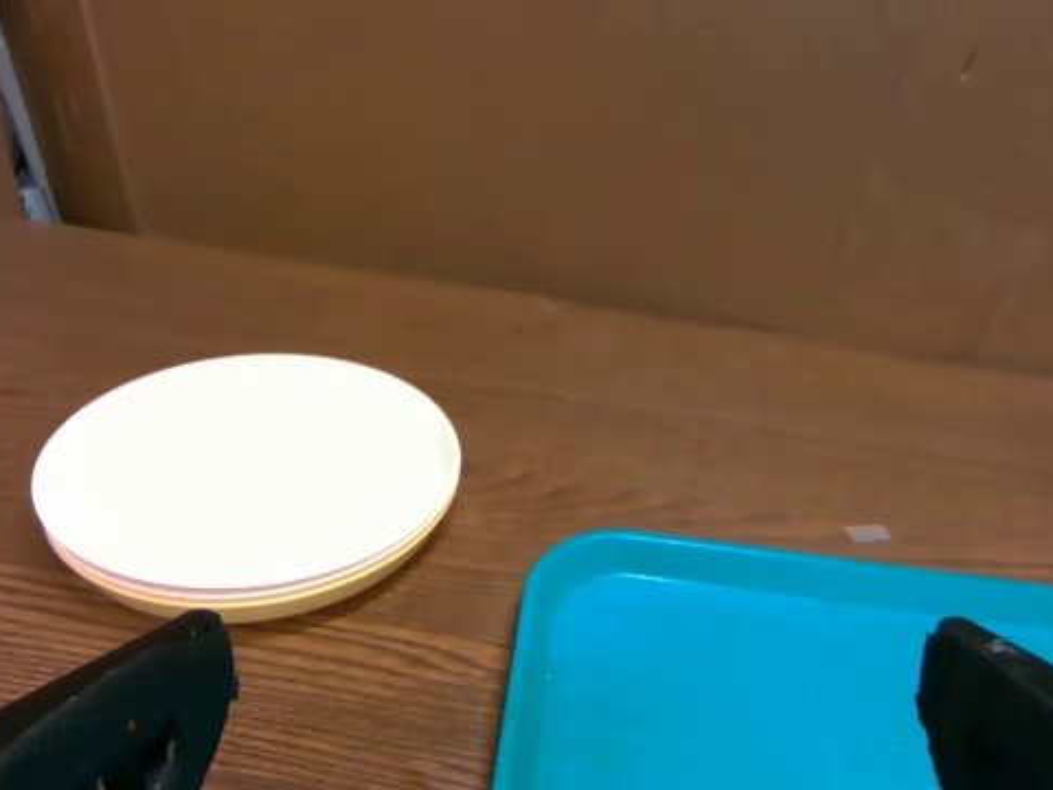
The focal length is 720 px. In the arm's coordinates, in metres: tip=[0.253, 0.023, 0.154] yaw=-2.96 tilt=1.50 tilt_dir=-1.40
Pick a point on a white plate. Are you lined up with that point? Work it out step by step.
White plate: pixel (251, 470)
Spot straight below the gripper: below the image
Gap right in the image ≈ -0.146 m
Gap up in the image ≈ 0.233 m
Image right, in the arm's axes = (cos(yaw), sin(yaw)) = (cos(-2.96), sin(-2.96)) = (-0.984, -0.181)
Image up, in the arm's axes = (-sin(yaw), cos(yaw)) = (0.181, -0.984)
Move = gap right × image right + gap up × image up = -0.146 × (-0.984, -0.181) + 0.233 × (0.181, -0.984) = (0.186, -0.203) m
Target = tip + move = (0.253, 0.023) + (0.186, -0.203) = (0.439, -0.180) m
Length of the move = √(0.186² + (-0.203)²) = 0.275 m
Lined up (within 0.02 m)? 0.275 ≥ 0.02, so no
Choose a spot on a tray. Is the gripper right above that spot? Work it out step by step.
Tray: pixel (718, 659)
Spot straight below the gripper: below the image
Gap right in the image ≈ 0.086 m
Gap up in the image ≈ 0.144 m
Image right, in the arm's axes = (cos(yaw), sin(yaw)) = (cos(-2.96), sin(-2.96)) = (-0.984, -0.181)
Image up, in the arm's axes = (-sin(yaw), cos(yaw)) = (0.181, -0.984)
Move = gap right × image right + gap up × image up = 0.086 × (-0.984, -0.181) + 0.144 × (0.181, -0.984) = (-0.059, -0.157) m
Target = tip + move = (0.253, 0.023) + (-0.059, -0.157) = (0.194, -0.134) m
Length of the move = √((-0.059)² + (-0.157)²) = 0.168 m
Lined up (within 0.02 m)? 0.168 ≥ 0.02, so no
